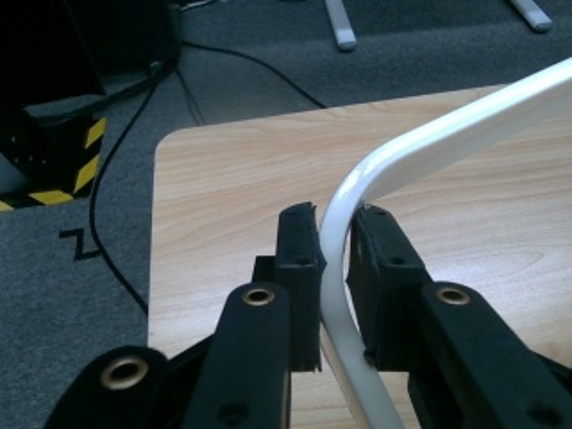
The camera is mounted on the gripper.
distance between the surface at x=49, y=163 and the surface at x=263, y=27 ... 92.3 centimeters
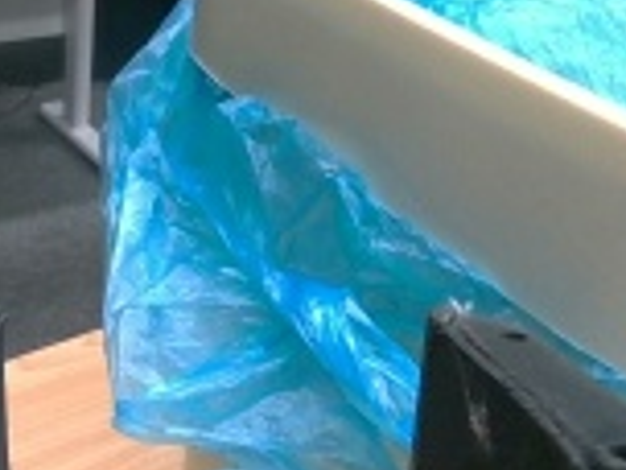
distance between the surface at x=261, y=443 and the surface at x=570, y=286 ... 6.1 centimeters
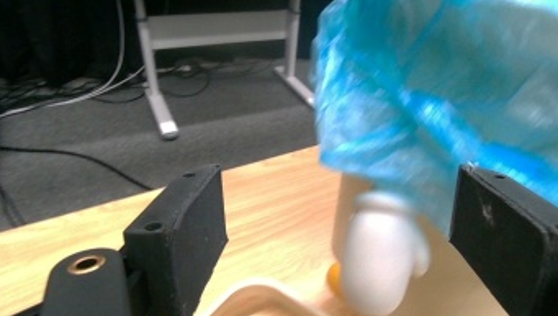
distance between the surface at x=326, y=226 and the surface at x=4, y=218 ... 120.0 centimeters
